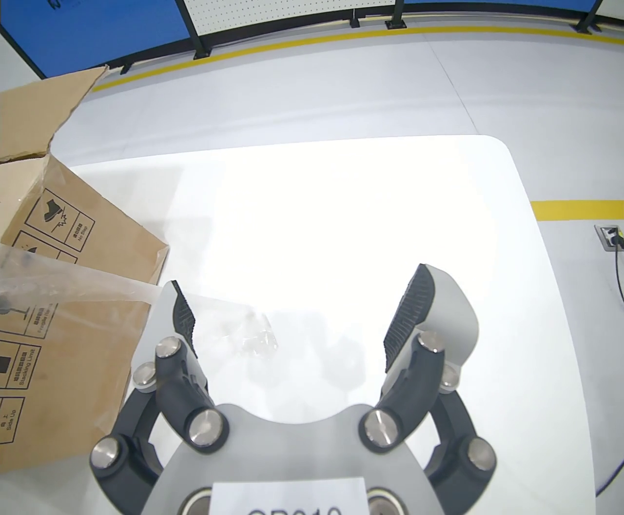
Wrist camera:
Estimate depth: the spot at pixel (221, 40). 1.74 metres.
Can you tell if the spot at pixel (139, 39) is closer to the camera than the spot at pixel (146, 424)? No.
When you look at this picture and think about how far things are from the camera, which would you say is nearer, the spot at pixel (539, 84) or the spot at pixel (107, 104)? The spot at pixel (539, 84).
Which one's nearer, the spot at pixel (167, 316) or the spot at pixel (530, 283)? The spot at pixel (167, 316).
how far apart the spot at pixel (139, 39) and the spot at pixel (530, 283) 2.76 metres.
